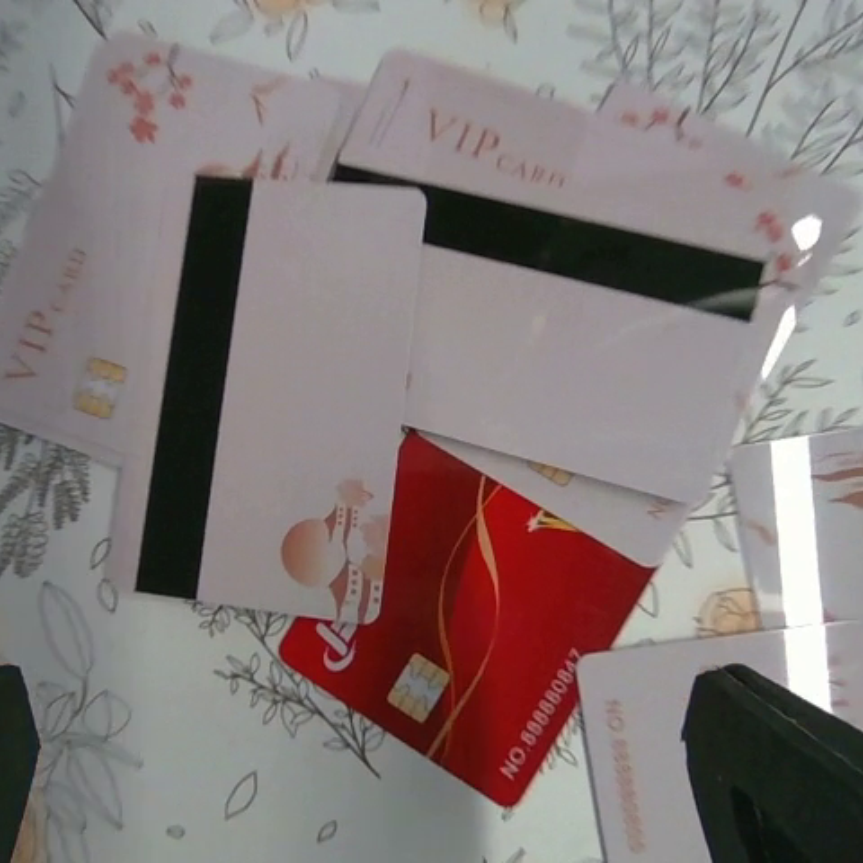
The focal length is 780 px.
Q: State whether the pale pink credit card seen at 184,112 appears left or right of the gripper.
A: left
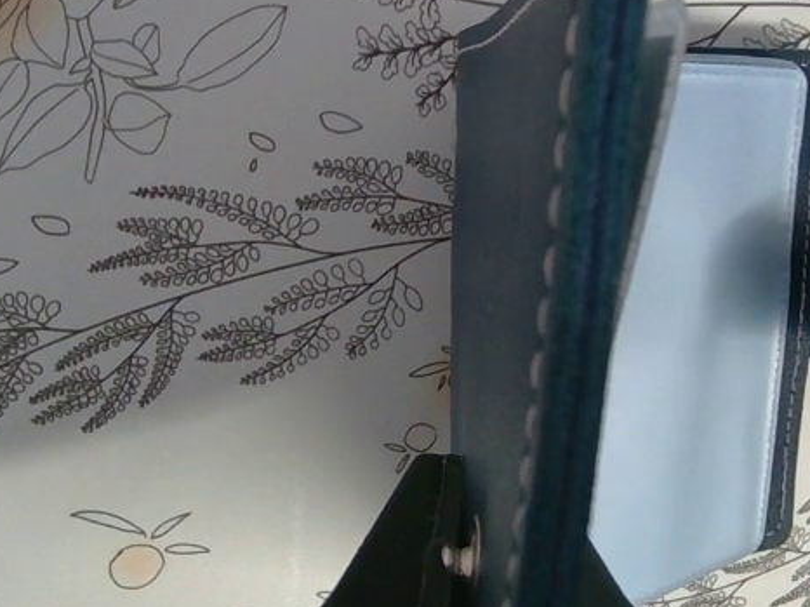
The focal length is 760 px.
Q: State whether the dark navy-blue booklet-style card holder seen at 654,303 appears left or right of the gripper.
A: right
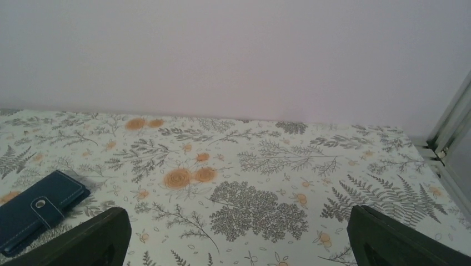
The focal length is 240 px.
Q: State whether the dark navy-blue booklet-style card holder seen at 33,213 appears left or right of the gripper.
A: left
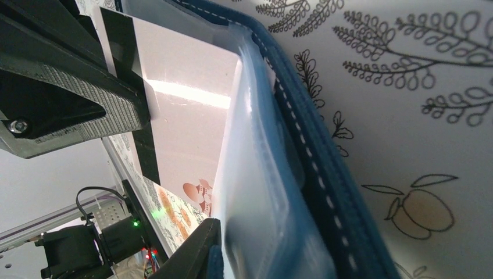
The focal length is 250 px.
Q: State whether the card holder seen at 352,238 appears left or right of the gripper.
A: right
